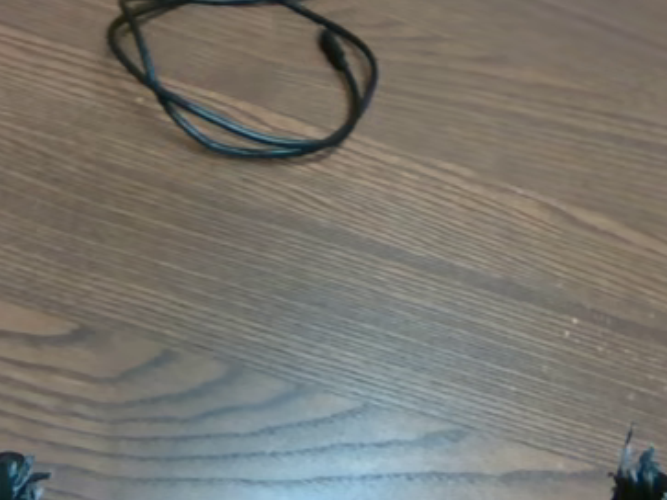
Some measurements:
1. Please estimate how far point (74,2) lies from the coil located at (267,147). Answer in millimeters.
About 154 millimeters
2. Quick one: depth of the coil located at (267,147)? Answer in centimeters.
About 34.3 centimeters
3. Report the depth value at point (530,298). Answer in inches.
About 13.0 inches
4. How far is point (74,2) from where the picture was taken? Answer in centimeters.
About 36.9 centimeters
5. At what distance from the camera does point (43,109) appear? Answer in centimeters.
About 32.1 centimeters
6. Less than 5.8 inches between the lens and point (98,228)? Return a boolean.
False
